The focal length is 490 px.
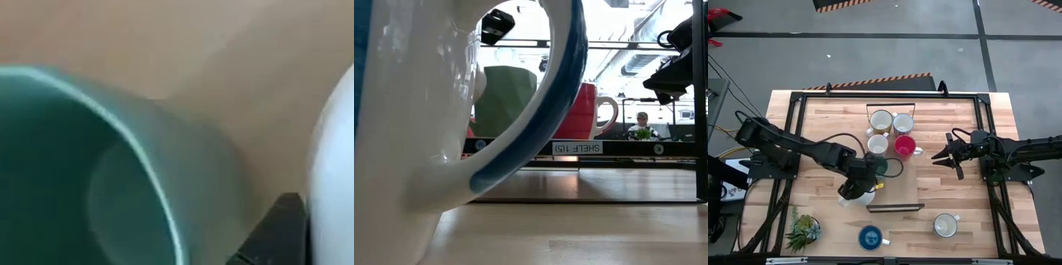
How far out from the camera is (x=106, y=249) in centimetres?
20.8

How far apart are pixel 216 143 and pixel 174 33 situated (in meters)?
0.050

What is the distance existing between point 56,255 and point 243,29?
110mm

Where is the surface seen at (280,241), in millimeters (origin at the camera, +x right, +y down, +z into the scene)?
(17, 18, 78)

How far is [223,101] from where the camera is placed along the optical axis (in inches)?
7.53

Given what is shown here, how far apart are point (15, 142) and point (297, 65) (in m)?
0.100

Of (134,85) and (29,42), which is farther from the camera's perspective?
(29,42)

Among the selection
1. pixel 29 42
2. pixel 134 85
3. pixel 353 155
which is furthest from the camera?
pixel 29 42

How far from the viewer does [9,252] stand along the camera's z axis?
0.581 feet

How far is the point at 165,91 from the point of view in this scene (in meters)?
0.201

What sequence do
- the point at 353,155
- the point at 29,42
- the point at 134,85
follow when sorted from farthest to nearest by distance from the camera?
the point at 29,42 → the point at 134,85 → the point at 353,155

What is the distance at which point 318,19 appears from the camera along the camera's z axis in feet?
0.581

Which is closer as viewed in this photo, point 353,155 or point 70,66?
point 353,155

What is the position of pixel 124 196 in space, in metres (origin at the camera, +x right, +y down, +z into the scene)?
(-0.020, 0.026, 0.206)

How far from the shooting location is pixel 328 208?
3.21 inches

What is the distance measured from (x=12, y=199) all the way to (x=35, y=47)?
0.251 feet

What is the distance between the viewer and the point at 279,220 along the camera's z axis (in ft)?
0.288

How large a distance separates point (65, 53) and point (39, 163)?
0.189 feet

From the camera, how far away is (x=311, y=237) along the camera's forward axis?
0.274 ft

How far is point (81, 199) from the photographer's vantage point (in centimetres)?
20.8

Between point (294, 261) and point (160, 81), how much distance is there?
13.9 centimetres

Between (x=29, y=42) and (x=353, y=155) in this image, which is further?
(x=29, y=42)

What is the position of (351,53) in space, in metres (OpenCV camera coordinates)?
(0.064, -0.029, 0.172)
